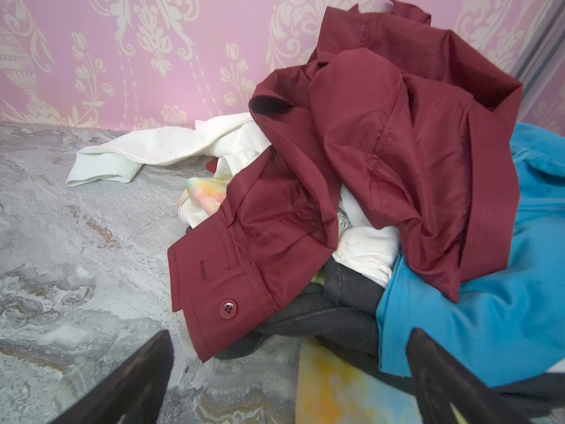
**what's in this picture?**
a pile of crumpled clothes, with a dark red long-sleeved piece on top of blue, white, dark grey and multicoloured ones, sits on a grey marbled surface against a pink patterned wall.

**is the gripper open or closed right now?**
it's open, with its two dark fingers spread apart.

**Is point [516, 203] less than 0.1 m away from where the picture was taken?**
no

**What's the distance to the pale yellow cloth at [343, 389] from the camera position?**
0.172 m

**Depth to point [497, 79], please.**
0.230 m

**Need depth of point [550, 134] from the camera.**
0.249 m

